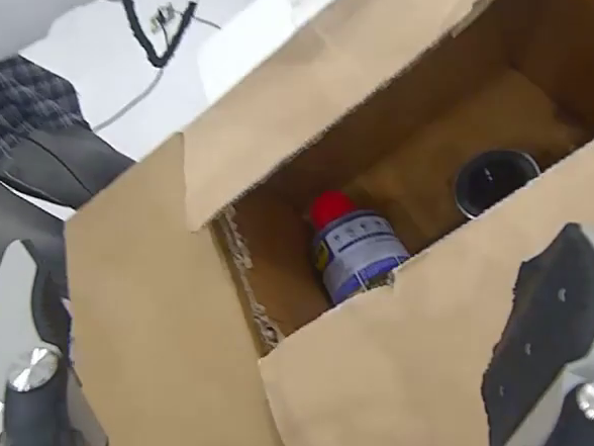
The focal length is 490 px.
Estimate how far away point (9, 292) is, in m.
0.100
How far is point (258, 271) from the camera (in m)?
0.270
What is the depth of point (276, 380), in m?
0.221
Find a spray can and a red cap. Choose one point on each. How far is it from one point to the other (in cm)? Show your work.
Spray can: pixel (356, 247), depth ≈ 33.5 cm
Red cap: pixel (329, 205), depth ≈ 38.1 cm
Offset across the image ≈ 3.3 cm
Depth offset = 38.1 - 33.5 = 4.6 cm
Total distance = sqrt(offset across the image^2 + depth offset^2) = sqrt(3.3^2 + 4.6^2) = 5.7 cm
